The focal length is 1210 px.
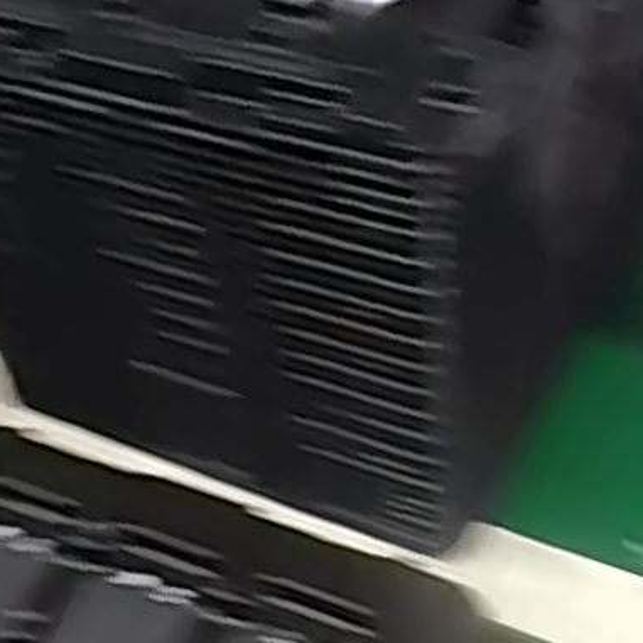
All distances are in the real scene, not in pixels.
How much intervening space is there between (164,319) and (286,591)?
0.345 feet

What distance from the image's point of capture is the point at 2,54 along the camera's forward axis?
39.4 centimetres

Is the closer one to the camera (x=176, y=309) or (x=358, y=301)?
(x=358, y=301)

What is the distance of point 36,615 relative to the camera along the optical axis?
1.351 ft

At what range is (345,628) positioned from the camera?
39.9 centimetres

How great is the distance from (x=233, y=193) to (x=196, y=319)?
6.1 centimetres

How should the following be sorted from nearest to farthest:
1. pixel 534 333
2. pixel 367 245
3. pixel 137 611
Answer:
pixel 367 245 → pixel 137 611 → pixel 534 333

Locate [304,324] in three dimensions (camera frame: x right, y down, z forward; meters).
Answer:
(-0.005, 0.001, 0.394)

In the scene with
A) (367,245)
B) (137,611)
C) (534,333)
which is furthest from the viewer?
(534,333)

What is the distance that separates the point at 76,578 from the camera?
0.422 metres

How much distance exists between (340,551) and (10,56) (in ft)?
0.633

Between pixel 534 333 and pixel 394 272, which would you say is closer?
pixel 394 272

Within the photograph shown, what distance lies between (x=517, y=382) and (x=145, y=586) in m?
0.168

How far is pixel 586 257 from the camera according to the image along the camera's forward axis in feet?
1.633

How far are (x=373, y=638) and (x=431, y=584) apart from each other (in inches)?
1.03

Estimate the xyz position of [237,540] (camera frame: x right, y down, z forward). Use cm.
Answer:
(-2.9, 7.6, 42.0)

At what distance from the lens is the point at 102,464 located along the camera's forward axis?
45.2cm

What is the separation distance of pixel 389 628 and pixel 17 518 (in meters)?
0.141

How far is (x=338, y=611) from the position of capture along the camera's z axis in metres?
0.404

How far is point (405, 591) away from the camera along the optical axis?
40.0cm

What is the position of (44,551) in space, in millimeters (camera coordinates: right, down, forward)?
(-98, 82, 431)

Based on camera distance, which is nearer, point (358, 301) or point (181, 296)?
point (358, 301)

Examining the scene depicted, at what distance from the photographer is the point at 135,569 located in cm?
42.0
